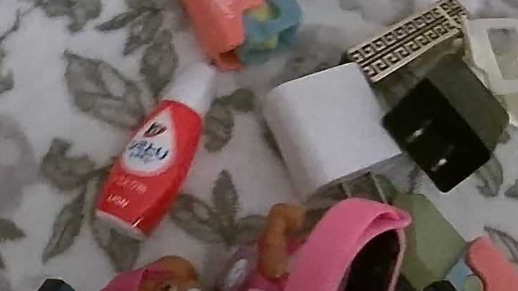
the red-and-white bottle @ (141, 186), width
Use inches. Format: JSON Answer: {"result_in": 1}
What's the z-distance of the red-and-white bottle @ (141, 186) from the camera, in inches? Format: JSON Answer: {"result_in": 6}
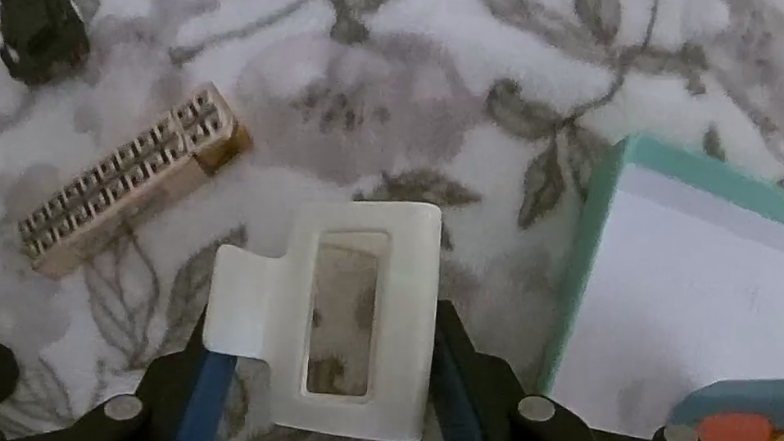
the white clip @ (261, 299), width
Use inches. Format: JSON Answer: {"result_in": 2}
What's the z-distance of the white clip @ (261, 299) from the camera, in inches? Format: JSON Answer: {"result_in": 4}
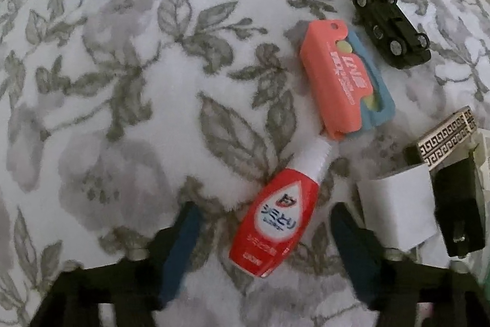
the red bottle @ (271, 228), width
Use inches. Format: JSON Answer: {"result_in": 1}
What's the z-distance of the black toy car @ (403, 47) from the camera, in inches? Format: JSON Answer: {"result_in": 5}
